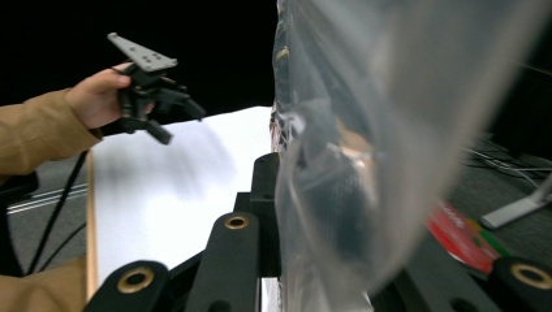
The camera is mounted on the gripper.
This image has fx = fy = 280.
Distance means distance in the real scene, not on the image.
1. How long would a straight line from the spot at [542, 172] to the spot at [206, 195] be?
202 centimetres
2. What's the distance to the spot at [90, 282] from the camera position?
38 centimetres
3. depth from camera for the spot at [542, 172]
163 centimetres
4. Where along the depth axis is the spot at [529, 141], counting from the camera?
173 centimetres
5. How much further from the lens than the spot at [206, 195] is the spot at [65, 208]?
77 centimetres
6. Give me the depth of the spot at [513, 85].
168 centimetres
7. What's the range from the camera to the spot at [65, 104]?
43 centimetres
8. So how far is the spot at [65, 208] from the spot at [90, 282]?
114 centimetres
